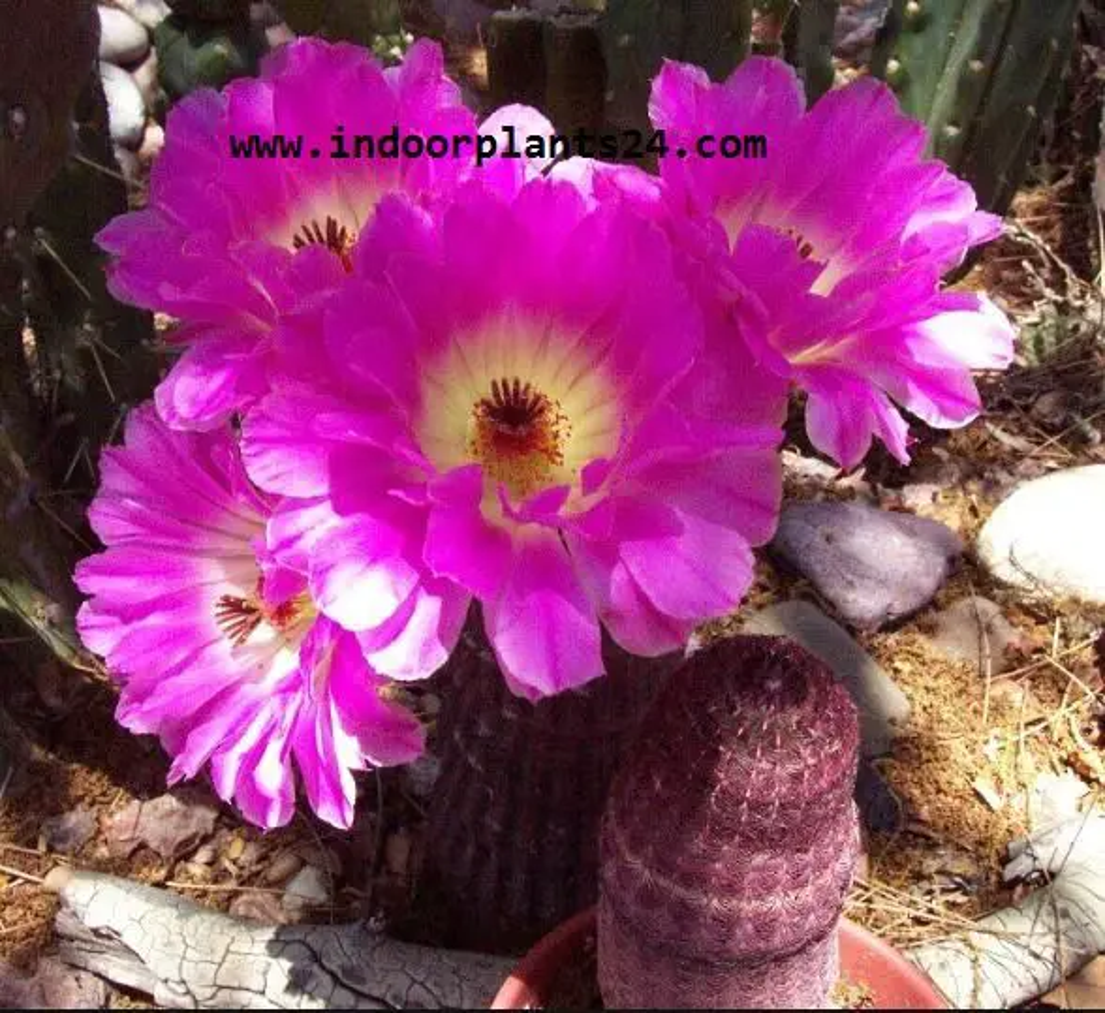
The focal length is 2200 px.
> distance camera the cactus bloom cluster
59.5 cm.
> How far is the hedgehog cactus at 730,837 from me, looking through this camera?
63.0 cm.
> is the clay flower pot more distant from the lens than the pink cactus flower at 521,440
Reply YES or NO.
YES.
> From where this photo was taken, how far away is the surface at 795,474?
110.2 cm.
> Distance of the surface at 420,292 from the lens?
55.9 cm.
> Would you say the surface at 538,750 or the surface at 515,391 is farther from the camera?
The surface at 538,750.
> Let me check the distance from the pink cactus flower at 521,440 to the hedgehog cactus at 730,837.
13.3 cm.
